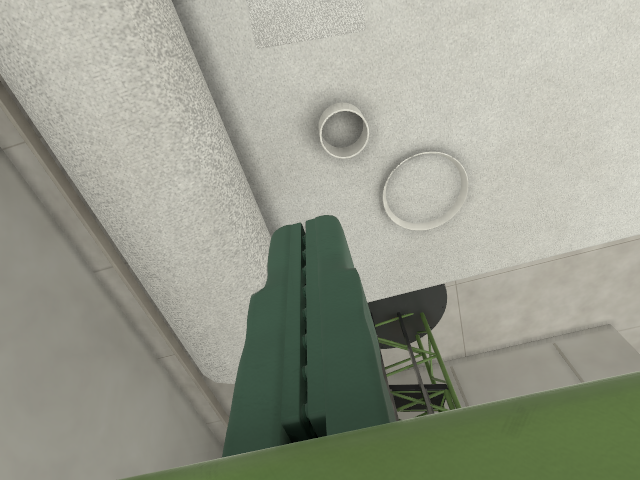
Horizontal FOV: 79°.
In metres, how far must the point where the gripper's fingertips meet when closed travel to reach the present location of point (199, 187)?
0.497

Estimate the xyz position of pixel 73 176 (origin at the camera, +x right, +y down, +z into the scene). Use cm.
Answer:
(-37.1, -9.5, 58.5)

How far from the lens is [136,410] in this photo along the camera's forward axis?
1.815m

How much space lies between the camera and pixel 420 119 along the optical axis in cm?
75.3

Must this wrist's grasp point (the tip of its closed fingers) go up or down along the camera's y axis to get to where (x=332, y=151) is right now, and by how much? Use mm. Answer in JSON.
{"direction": "up", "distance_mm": 161}

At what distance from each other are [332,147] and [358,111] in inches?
3.56

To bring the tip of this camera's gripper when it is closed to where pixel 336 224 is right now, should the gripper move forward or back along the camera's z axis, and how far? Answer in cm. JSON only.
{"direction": "back", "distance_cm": 2.9}

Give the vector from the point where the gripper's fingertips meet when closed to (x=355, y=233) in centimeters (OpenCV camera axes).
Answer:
(8.3, -0.8, 73.3)

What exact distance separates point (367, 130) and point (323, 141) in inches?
3.44

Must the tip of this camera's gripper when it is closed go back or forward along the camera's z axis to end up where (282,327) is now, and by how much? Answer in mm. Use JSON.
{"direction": "back", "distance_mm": 62}

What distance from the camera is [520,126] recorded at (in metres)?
0.768

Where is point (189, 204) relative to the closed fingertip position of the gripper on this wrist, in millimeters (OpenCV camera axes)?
(-197, -48, 451)

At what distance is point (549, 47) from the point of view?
2.283 feet

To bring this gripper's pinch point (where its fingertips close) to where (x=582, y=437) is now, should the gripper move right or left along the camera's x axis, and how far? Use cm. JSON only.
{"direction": "right", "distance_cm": 2.9}

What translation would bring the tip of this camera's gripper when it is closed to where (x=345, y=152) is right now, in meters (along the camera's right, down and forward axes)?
(0.052, -0.161, 0.602)

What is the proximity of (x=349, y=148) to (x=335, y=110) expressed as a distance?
0.093 metres

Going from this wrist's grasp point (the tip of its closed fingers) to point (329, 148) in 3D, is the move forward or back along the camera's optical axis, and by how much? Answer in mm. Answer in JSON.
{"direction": "forward", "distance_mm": 598}

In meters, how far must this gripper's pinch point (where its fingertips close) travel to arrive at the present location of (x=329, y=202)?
0.694

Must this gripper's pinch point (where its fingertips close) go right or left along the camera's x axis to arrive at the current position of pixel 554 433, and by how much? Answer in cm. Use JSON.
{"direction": "right", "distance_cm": 2.7}

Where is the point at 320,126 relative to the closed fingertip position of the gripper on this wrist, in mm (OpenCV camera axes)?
(4, -199, 561)
